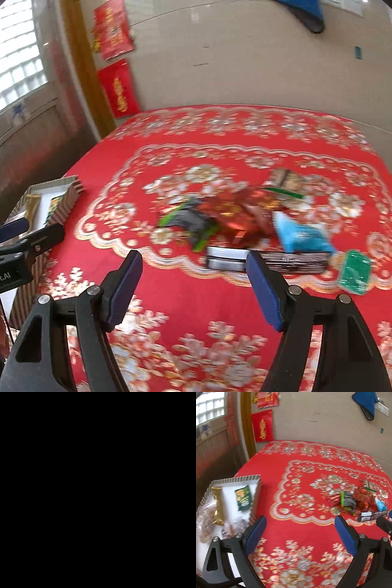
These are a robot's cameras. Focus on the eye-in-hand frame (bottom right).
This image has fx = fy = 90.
Q1. How far off is the striped box at (255,496) from whoever took this picture? Use a full sentence.
A1. The camera depth at the striped box at (255,496) is 8.7 inches.

Q2. For this image, determine the depth of the point at (334,501). Use a full sentence.
A2. From where the picture was taken, the point at (334,501) is about 9.4 inches away.

Q3. What's the camera depth reading for the point at (324,431)? Use a full sentence.
A3. The point at (324,431) appears at a camera distance of 20.6 inches.

Q4. Given the point at (313,487) and the point at (374,467), return the one closer to the camera. Use a full sentence.
A4. Between the point at (313,487) and the point at (374,467), the one closer to the camera is the point at (313,487).

